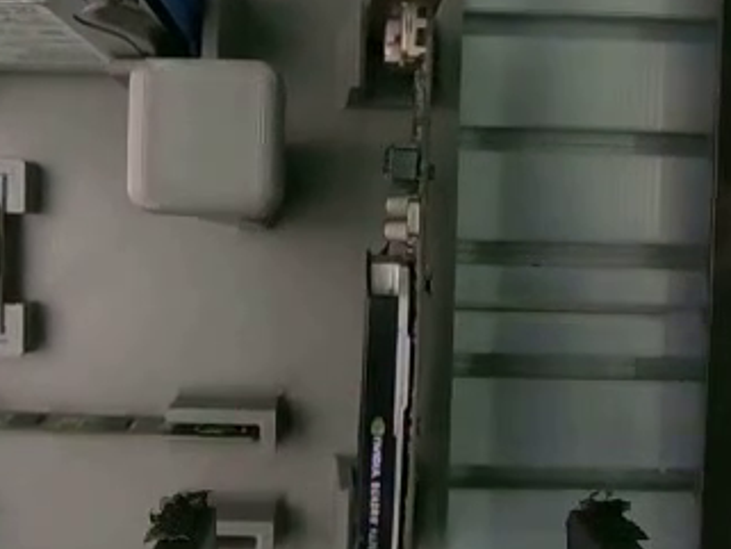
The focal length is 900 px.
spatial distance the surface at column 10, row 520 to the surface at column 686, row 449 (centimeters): 23.8
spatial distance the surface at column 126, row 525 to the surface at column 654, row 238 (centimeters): 20.9
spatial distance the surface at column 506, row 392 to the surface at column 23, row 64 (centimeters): 19.7
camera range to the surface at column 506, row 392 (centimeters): 31.9
